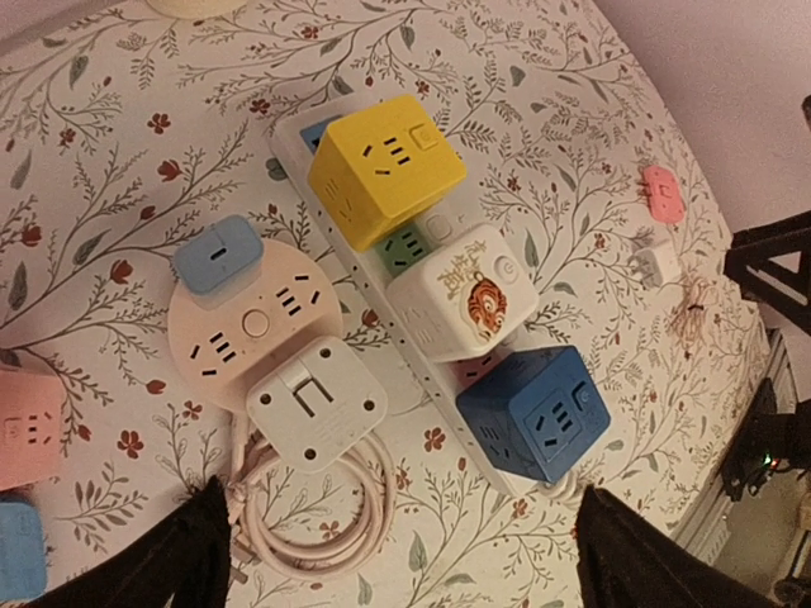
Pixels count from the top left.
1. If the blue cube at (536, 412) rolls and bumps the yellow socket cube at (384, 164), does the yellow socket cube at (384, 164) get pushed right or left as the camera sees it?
left
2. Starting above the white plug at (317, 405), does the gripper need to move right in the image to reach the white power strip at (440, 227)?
yes
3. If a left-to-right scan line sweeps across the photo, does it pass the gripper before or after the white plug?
after
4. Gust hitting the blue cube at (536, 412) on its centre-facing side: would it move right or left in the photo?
right
